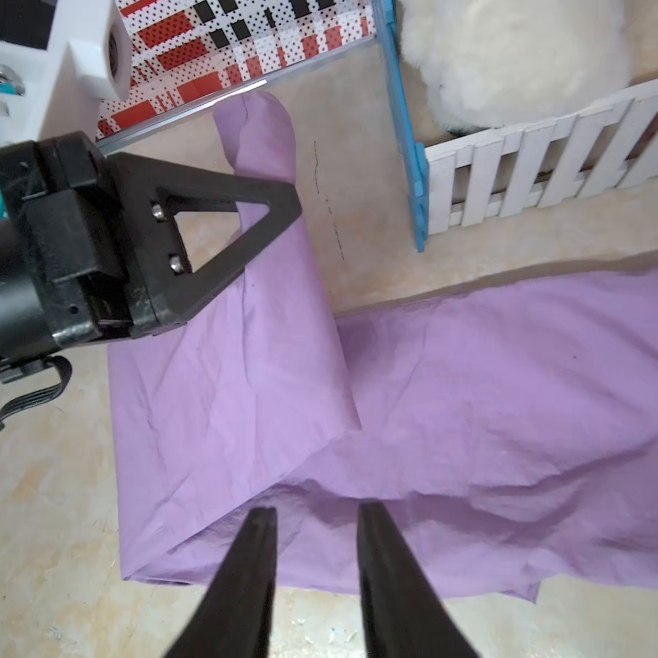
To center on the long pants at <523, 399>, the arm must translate right.
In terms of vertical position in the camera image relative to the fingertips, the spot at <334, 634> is further down.
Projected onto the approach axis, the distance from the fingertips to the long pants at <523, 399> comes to 7.1 in.
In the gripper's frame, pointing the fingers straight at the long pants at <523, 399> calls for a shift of 6.7 in right and 3.7 in down.
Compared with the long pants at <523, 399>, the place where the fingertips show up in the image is lower.
